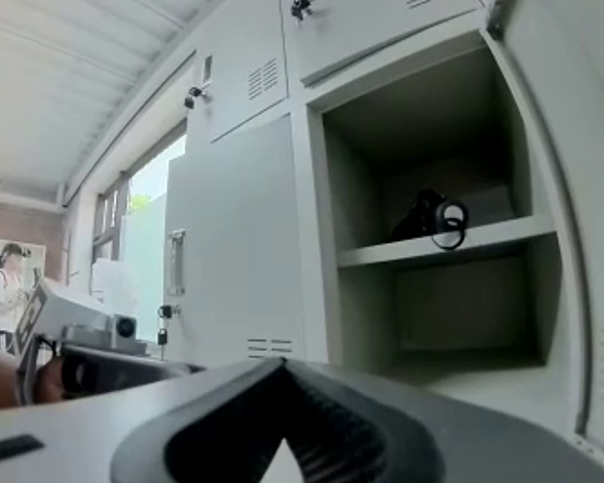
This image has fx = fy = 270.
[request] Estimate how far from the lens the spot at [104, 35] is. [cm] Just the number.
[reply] 136.0
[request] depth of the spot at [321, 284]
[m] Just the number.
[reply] 0.322
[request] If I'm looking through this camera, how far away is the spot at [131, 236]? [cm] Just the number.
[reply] 241.2
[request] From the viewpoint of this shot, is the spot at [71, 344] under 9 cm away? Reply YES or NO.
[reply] NO
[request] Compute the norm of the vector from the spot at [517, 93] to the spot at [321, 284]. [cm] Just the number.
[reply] 29.4
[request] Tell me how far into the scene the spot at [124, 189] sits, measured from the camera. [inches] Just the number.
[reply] 104.7
